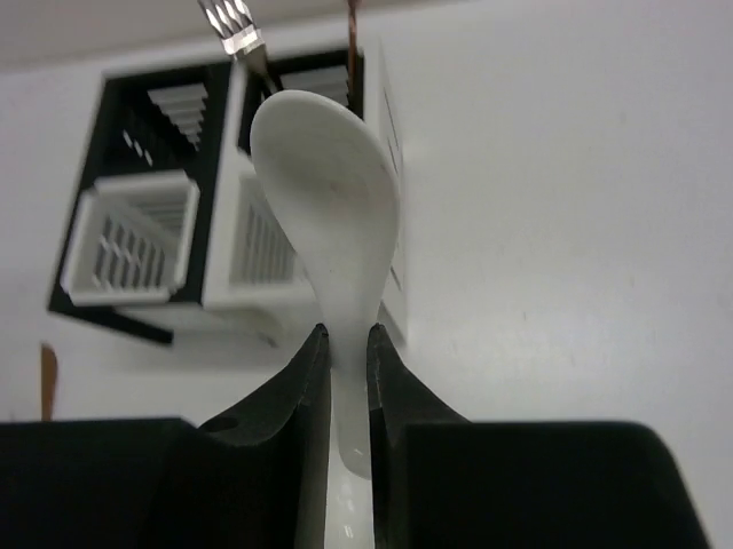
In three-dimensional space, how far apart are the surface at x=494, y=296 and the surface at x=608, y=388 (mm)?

approximately 106 mm

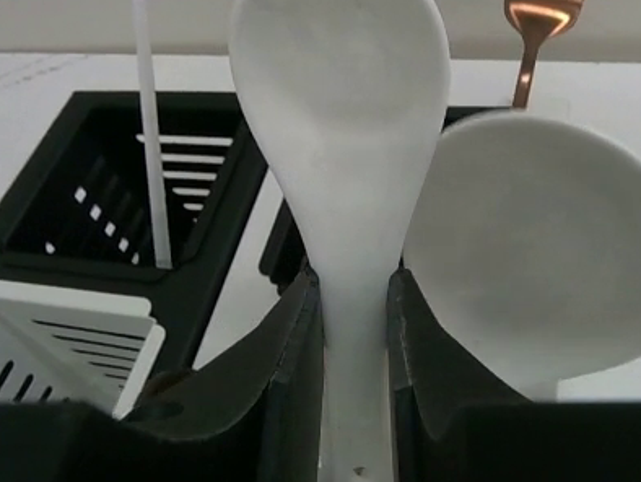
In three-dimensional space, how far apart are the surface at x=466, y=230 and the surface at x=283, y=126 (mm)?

approximately 46 mm

